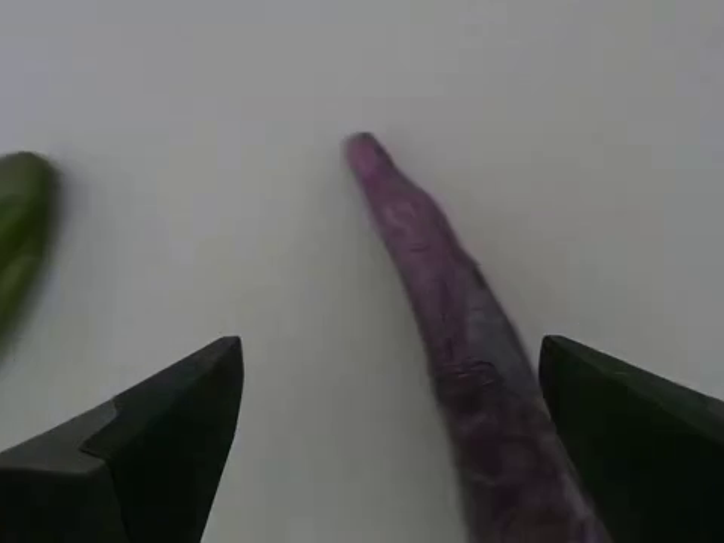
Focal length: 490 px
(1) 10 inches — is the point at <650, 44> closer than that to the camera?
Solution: Yes
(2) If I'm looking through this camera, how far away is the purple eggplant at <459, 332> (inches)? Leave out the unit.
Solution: 5.2
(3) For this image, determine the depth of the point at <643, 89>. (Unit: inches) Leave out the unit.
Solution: 6.2
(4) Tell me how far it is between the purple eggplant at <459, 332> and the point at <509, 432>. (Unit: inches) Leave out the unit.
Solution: 1.1
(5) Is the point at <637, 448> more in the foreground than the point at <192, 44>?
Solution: Yes
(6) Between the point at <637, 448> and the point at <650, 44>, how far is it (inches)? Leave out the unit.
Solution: 5.5
